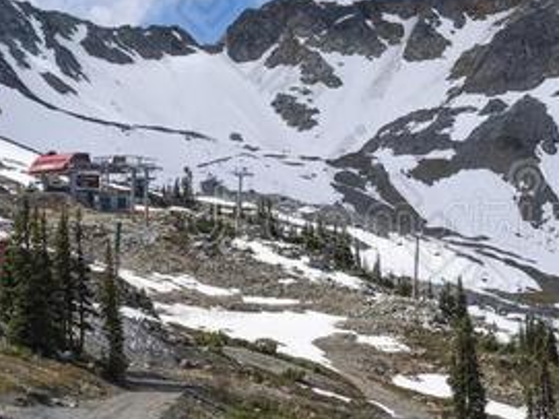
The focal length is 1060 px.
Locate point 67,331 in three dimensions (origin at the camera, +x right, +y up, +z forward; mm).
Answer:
(-14611, -8472, 76123)

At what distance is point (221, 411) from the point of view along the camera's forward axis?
2355 inches

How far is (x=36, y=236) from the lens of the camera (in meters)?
74.0

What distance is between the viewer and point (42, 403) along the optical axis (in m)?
55.2

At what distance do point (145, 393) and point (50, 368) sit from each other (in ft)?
21.0

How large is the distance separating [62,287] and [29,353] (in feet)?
28.6

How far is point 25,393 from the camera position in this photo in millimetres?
55205

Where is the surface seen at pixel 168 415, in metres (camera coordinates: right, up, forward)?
(-5.30, -9.98, 52.30)

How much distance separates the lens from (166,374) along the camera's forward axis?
79088 millimetres

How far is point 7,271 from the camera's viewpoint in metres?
74.0

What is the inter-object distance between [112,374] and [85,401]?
11452mm

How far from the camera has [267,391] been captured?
261 ft

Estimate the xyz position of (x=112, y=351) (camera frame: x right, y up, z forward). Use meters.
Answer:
(-10.81, -9.33, 71.29)

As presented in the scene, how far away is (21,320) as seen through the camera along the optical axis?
232ft

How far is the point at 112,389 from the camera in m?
65.7
